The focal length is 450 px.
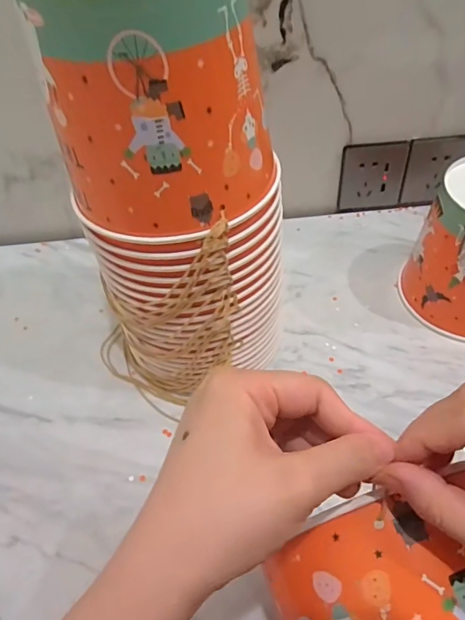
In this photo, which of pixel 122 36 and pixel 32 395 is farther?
pixel 32 395

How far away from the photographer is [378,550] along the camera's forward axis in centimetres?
20.7

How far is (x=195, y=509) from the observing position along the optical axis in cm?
16.3

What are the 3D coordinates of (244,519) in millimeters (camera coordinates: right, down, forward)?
(5, 77, 159)

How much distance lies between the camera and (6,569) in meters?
0.364

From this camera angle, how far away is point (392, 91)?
21.14 inches

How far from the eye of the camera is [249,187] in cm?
32.7

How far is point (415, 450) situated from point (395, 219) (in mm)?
489

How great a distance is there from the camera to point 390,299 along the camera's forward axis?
0.523 m

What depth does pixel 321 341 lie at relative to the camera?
1.612 ft

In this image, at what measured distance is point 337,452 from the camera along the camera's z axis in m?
0.181

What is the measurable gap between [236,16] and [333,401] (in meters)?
0.221

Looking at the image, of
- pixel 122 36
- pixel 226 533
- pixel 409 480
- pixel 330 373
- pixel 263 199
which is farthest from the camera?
pixel 330 373

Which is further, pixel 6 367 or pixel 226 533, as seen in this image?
pixel 6 367

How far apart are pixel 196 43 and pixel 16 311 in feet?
1.329

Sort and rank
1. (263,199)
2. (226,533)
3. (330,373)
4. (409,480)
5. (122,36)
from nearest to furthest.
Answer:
(226,533), (409,480), (122,36), (263,199), (330,373)

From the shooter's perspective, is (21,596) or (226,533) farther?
(21,596)

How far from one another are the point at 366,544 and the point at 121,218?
0.825 ft

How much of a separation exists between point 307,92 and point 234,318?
308mm

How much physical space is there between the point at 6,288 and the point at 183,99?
41.1 centimetres

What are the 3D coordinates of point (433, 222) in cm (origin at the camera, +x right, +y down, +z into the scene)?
(20.5, -8.7, 45.5)

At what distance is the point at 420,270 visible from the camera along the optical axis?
0.488 meters

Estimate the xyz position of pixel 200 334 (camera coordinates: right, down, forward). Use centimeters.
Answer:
(-2.6, 2.2, 38.8)
